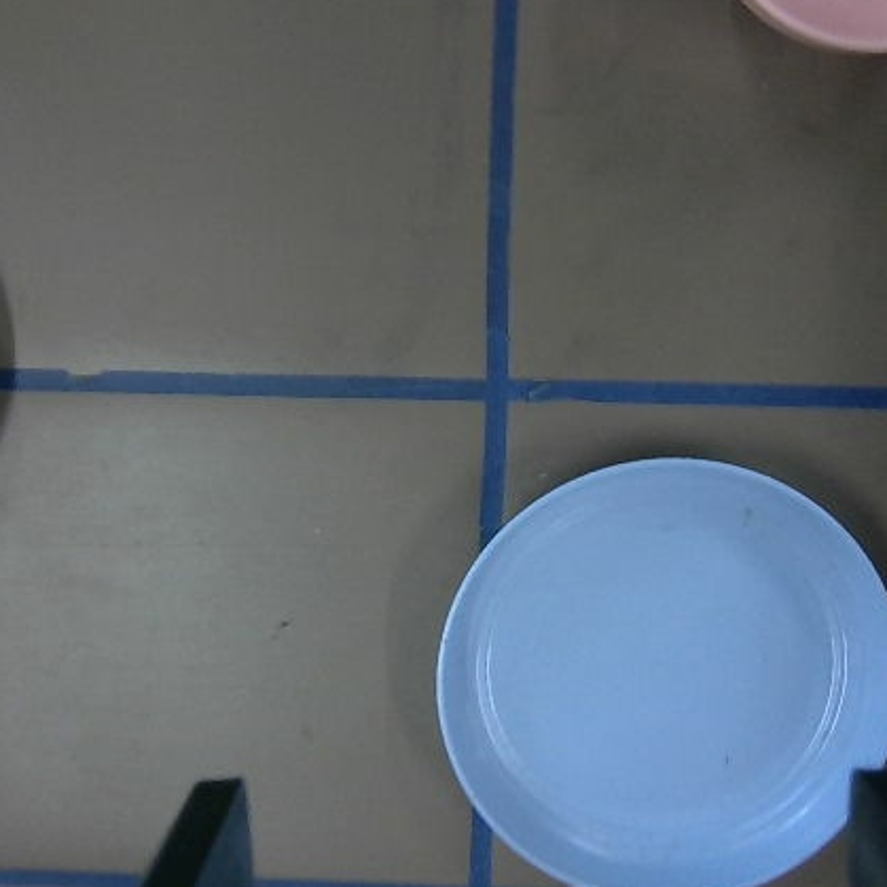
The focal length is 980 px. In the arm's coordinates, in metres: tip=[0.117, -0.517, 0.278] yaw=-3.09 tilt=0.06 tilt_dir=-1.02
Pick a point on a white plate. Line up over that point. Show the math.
White plate: at (670, 663)
Spot straight below the gripper: (517, 537)
Error right in the picture ≈ 0.069 m
Error up in the picture ≈ -0.062 m
Picture right, in the arm's axes = (cos(yaw), sin(yaw)) = (cos(-3.09), sin(-3.09)) = (-0.999, -0.052)
Picture up, in the arm's axes = (-sin(yaw), cos(yaw)) = (0.052, -0.999)
Move = error right × picture right + error up × picture up = 0.069 × (-0.999, -0.052) + (-0.062) × (0.052, -0.999) = (-0.072, 0.058) m
Goal = tip + move = (0.117, -0.517) + (-0.072, 0.058) = (0.045, -0.459) m
Distance to move = √((-0.072)² + 0.058²) = 0.092 m
Already lined up (within 0.02 m)? 0.092 ≥ 0.02, so no
